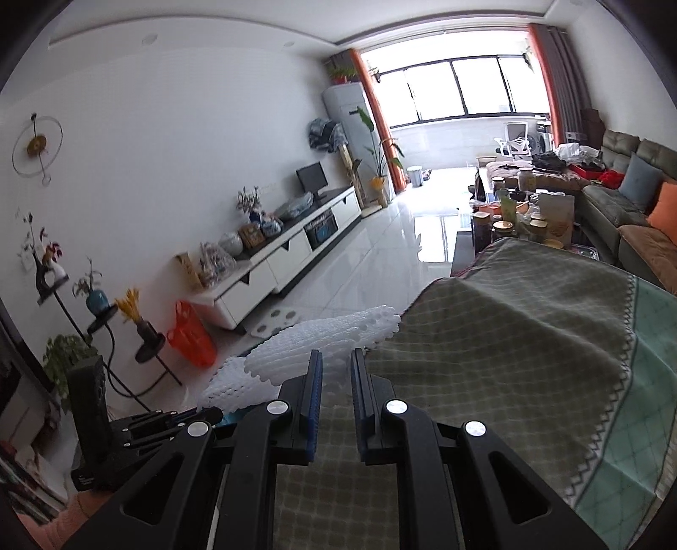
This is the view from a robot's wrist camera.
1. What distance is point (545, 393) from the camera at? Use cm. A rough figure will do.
About 14 cm.
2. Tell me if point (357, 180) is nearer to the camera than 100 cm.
No.
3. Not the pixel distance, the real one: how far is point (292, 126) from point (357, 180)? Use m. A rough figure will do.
About 1.02 m.
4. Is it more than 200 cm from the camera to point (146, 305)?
No.
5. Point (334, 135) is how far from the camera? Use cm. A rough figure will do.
About 260 cm.
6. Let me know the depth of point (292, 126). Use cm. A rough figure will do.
About 234 cm.
